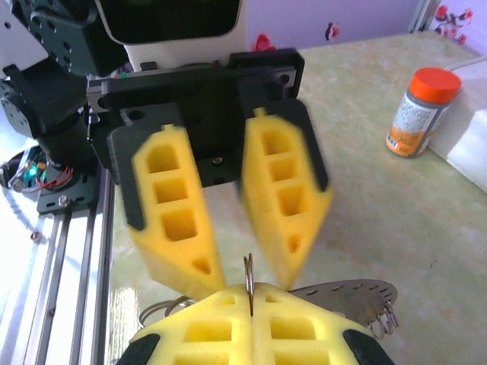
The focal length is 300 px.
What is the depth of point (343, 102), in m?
0.502
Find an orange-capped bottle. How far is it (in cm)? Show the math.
Location: (434, 87)
Edges: (400, 154), (443, 69)
Size in pixels = √((443 - 400)² + (154 - 69)²) = 95 px
True size ≈ 11.4 cm
Depth = focal length · true size / size in pixels = 300 · 11.4 / 95 = 36.0 cm
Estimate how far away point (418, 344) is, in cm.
26.1
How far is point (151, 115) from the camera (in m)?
0.113
